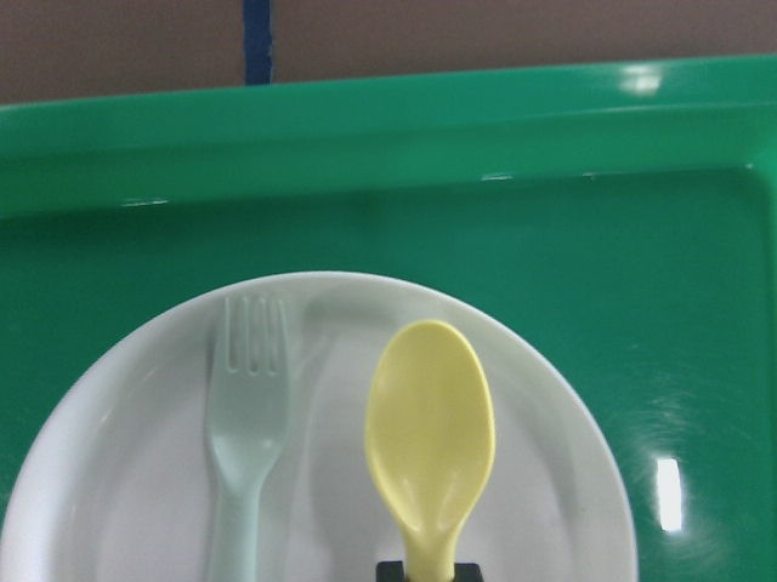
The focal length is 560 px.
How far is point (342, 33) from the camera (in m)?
0.185
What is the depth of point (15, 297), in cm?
17.9
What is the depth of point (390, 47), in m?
0.186
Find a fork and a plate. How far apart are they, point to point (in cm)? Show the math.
Fork: at (248, 412), depth: about 17.4 cm
Plate: at (557, 484), depth: about 17.9 cm
Gap across the image: about 10.0 cm
Depth gap = 17.9 - 17.4 = 0.5 cm
Distance = sqrt(gap across the image^2 + depth gap^2) = sqrt(10.0^2 + 0.5^2) = 10.0 cm
